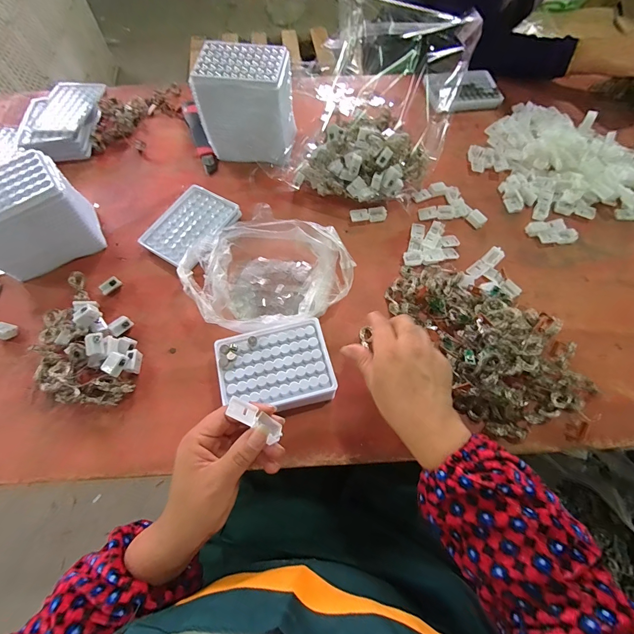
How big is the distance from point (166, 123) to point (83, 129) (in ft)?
0.451

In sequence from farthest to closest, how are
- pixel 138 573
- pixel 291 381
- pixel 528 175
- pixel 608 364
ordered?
pixel 528 175, pixel 608 364, pixel 291 381, pixel 138 573

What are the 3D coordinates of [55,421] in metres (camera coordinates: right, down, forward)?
(-0.313, 0.124, 0.387)

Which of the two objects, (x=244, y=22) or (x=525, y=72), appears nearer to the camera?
(x=525, y=72)

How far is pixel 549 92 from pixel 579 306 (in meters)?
0.513

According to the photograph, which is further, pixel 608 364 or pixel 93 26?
pixel 93 26

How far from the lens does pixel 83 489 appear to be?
81.7 cm

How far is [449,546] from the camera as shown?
292mm

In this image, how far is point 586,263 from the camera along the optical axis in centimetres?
48.4

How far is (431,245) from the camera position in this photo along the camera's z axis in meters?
0.487

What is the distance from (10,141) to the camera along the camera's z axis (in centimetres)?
59.2

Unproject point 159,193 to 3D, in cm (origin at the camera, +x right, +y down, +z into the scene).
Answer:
(-26.4, -20.7, 55.1)

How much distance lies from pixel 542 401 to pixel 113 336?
0.528m

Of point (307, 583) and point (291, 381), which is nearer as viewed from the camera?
point (307, 583)

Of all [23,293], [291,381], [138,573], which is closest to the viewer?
[138,573]

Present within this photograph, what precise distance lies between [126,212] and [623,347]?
74.3cm

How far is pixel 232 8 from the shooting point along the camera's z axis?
1.814 metres

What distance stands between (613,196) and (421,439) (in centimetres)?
52.9

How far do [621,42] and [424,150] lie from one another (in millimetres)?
397

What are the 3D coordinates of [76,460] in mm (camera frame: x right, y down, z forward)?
(-272, 162, 366)

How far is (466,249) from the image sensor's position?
49.5 cm

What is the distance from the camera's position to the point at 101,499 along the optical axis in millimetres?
813

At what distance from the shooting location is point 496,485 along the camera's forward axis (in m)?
0.254
